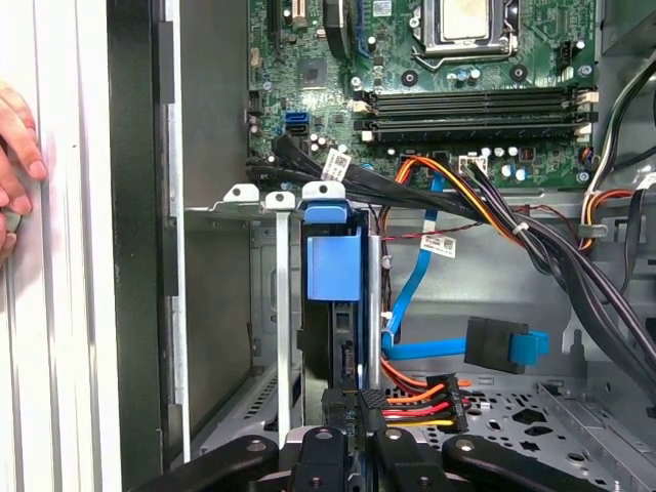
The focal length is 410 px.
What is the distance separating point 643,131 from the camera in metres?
0.279

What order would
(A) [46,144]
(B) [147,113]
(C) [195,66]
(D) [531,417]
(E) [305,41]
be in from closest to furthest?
(B) [147,113] < (C) [195,66] < (D) [531,417] < (E) [305,41] < (A) [46,144]

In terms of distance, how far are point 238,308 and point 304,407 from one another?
13.4 centimetres

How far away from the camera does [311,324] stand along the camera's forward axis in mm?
172

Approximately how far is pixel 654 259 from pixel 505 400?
135 mm

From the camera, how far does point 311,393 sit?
17.4 cm

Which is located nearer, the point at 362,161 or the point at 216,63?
the point at 216,63

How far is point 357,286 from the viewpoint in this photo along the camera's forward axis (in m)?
0.165

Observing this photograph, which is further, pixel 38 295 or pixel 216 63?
pixel 38 295

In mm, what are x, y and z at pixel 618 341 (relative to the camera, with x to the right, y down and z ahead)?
(133, 41, 183)

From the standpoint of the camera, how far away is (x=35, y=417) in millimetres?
370

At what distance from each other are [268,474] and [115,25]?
0.167 meters

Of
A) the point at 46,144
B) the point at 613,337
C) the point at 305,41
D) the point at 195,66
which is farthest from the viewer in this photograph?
the point at 46,144

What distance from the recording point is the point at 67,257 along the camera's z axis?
35.9cm

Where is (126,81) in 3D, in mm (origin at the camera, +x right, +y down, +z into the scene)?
(-77, -66, 156)

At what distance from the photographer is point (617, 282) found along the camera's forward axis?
0.226 m

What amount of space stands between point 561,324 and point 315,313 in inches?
8.97

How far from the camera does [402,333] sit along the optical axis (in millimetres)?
321

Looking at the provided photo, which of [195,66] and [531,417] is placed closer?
[195,66]

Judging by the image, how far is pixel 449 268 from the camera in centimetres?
31.4

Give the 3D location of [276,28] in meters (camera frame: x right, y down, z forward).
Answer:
(-0.037, -0.167, 0.301)

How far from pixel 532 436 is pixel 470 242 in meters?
0.138

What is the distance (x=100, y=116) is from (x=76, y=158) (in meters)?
0.043
